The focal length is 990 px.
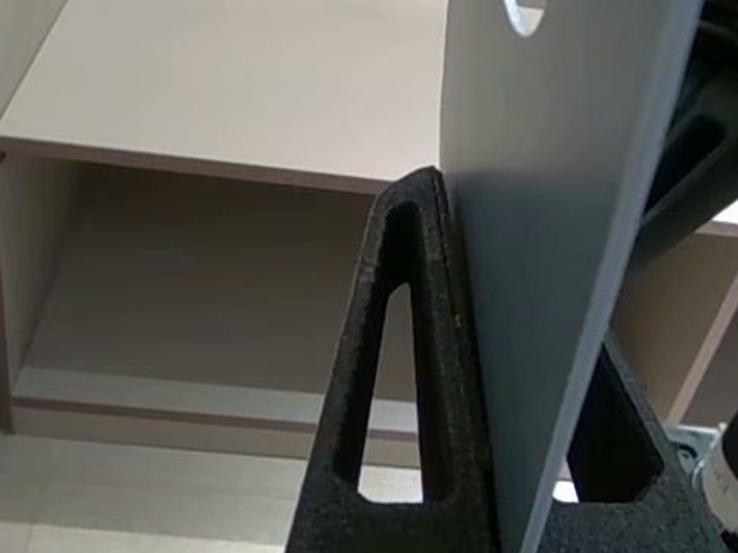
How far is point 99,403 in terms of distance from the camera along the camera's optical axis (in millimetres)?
1102

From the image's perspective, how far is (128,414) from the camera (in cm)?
111.1

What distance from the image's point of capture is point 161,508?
107.3 centimetres

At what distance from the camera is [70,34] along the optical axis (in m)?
1.052

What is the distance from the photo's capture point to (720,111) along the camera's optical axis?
27.8cm

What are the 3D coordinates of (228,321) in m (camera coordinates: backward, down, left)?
(-1.236, 0.055, 0.177)

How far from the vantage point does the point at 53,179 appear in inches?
45.13

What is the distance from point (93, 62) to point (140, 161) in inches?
6.57

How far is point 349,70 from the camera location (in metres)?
1.102

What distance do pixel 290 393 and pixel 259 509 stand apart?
146 millimetres

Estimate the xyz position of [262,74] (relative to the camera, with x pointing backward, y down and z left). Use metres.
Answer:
(-1.063, -0.220, 0.116)

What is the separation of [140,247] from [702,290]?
0.705 metres

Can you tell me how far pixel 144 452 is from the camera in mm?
1122

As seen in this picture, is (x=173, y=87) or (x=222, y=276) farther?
(x=222, y=276)

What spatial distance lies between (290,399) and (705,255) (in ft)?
1.656

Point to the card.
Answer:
(569, 140)
